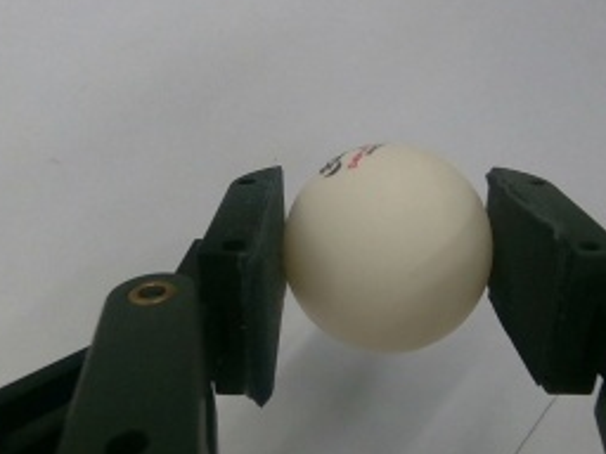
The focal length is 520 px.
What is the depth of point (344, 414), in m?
0.140
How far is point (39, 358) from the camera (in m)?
0.137
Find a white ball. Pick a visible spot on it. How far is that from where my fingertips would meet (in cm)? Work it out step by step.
Where the fingertips would meet: at (374, 233), depth ≈ 10.8 cm
White ball: at (389, 232), depth ≈ 9.2 cm
Ahead = object depth - fingertip depth = 9.2 - 10.8 = -1.6 cm
Right of the fingertips ≈ 0.2 cm
Down from the fingertips ≈ 0.1 cm
Distance = sqrt(ahead^2 + right^2 + down^2) = sqrt((-1.6)^2 + 0.2^2 + 0.1^2) = 1.6 cm
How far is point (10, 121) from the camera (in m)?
0.165
